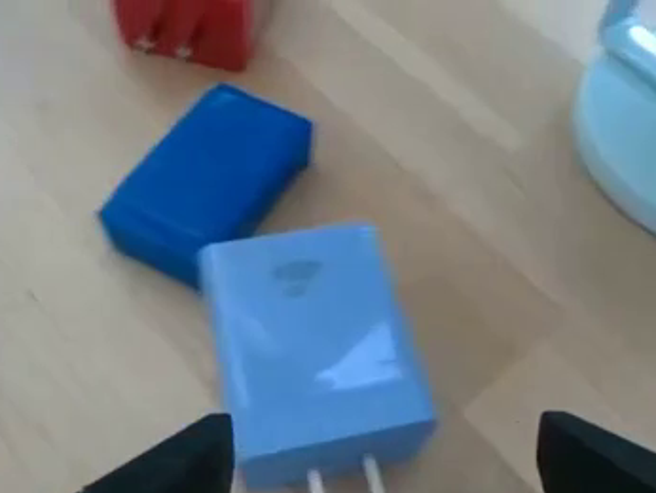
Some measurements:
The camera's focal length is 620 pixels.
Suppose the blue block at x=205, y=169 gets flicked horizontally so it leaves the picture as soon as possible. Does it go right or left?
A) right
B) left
B
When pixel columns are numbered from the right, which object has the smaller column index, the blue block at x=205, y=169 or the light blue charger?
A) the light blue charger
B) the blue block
A
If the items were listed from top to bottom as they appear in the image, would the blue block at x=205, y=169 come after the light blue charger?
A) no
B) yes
A
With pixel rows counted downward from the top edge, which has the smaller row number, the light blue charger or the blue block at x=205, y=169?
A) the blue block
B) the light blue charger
A
